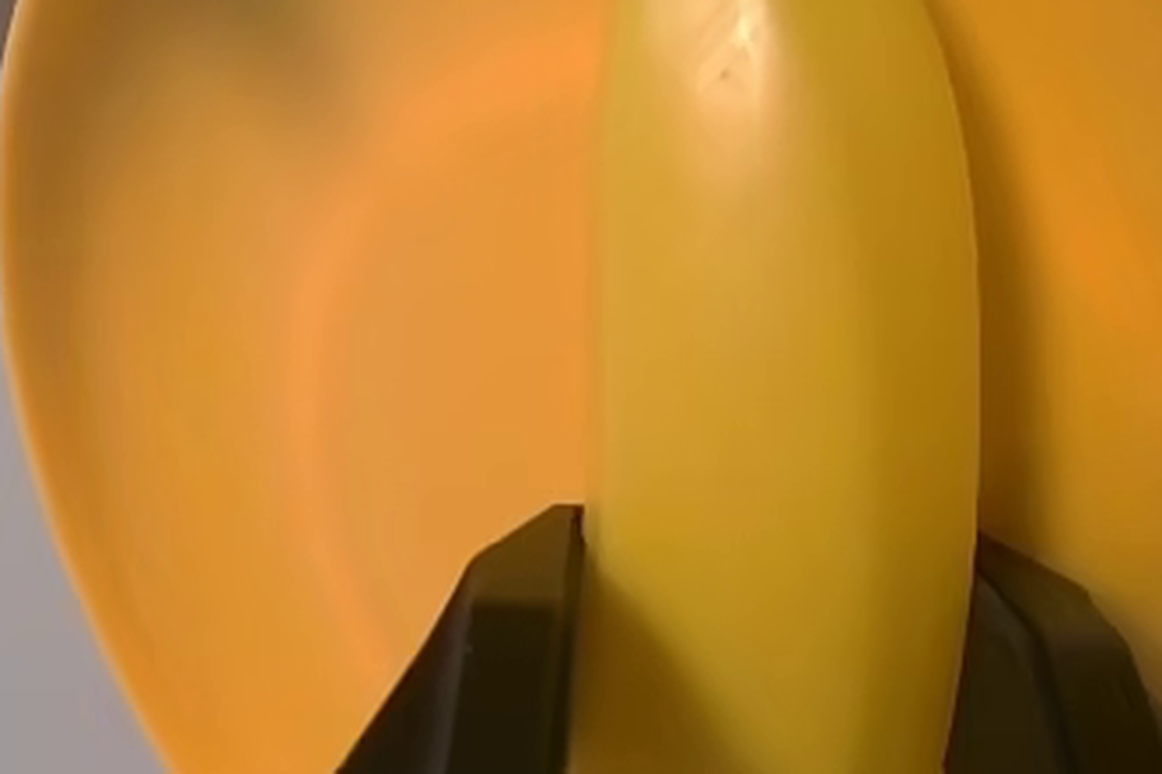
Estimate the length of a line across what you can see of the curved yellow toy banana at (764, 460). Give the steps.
True size ≈ 2.9 cm
Endpoints: (597, 452), (974, 472)
Apparent size = √((974 - 597)² + (472 - 452)²) = 378 px
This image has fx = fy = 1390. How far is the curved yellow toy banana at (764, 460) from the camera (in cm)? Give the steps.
Distance from the camera = focal length · true size / apparent size = 1390 · 2.9 / 378 = 10.7 cm
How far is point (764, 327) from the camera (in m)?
0.100
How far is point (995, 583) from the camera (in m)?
0.116
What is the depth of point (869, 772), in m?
0.110
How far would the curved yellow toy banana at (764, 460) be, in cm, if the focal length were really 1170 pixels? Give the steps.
Distance from the camera = focal length · true size / apparent size = 1170 · 2.9 / 378 = 9.0 cm
